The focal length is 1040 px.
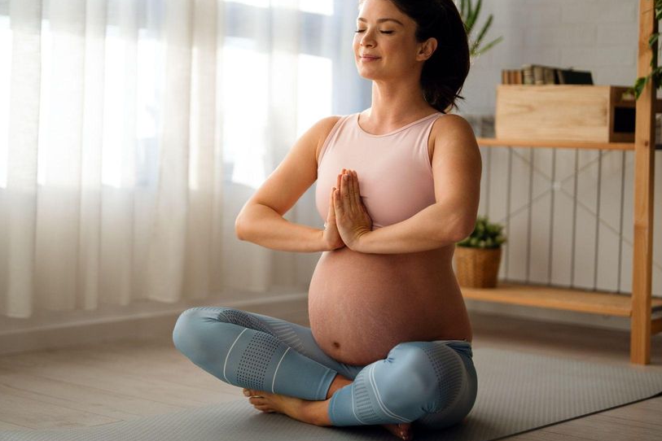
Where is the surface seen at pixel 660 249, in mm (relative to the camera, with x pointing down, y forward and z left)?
(101, 3650, -1156)

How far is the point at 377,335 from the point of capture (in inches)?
82.7

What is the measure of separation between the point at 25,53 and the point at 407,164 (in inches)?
53.6

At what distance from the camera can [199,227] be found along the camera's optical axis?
352cm

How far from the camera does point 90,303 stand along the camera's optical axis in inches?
125

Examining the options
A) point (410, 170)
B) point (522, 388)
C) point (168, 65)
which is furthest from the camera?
point (168, 65)

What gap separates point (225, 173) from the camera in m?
3.66

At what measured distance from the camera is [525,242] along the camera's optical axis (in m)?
3.99

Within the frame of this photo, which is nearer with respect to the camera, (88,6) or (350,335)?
(350,335)

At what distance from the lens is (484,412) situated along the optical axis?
2.38 meters

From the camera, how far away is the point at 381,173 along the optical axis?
2.12 meters

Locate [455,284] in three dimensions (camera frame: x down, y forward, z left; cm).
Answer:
(13, 216, -26)

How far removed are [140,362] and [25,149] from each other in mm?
694

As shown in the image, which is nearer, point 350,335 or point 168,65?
point 350,335

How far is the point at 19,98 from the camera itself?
9.62 feet

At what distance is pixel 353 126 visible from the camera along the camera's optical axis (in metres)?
2.25

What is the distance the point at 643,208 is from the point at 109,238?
1634 millimetres

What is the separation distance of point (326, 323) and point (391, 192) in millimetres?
312

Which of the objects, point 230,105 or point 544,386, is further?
point 230,105

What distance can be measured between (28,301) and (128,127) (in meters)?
0.64

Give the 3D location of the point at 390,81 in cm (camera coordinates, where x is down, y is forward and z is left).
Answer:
(-29, 217, -12)

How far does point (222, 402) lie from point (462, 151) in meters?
0.86

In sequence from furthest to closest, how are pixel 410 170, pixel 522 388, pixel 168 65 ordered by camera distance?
pixel 168 65 > pixel 522 388 > pixel 410 170
